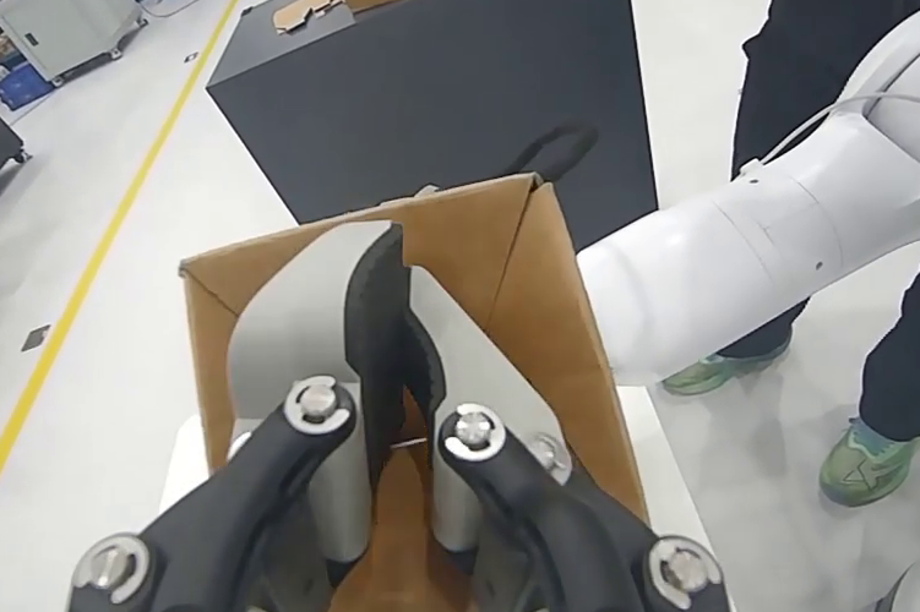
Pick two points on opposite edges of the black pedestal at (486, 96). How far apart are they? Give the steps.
True size ≈ 70.3 cm
Edge pixels: (277, 191), (633, 30)
Size in the image = √((633 − 277)² + (191 − 30)²) = 391 px
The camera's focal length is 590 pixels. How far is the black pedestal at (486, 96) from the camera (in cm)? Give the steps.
Distance = focal length × true size ÷ size in the image = 590 × 70.3 ÷ 391 = 106.1 cm
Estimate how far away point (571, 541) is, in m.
0.070
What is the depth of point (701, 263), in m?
0.315
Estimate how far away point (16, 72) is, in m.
5.005
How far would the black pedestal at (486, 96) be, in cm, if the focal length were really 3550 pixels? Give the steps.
Distance = focal length × true size ÷ size in the image = 3550 × 70.3 ÷ 391 = 638.3 cm
